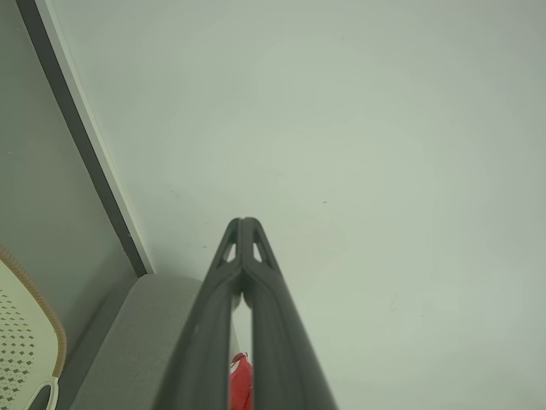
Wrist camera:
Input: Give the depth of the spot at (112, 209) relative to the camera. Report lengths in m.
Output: The spot at (112, 209) sits about 0.688 meters away.
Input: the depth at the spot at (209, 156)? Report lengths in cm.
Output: The camera is 63.1 centimeters from the spot at (209, 156).
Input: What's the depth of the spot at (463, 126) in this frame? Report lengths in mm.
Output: 613 millimeters.
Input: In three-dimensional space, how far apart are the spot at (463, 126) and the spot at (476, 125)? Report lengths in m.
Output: 0.027 meters or so.
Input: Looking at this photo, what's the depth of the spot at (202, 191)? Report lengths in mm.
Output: About 674 millimeters from the camera.
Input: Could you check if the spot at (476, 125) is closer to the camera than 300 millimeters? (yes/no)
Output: No.
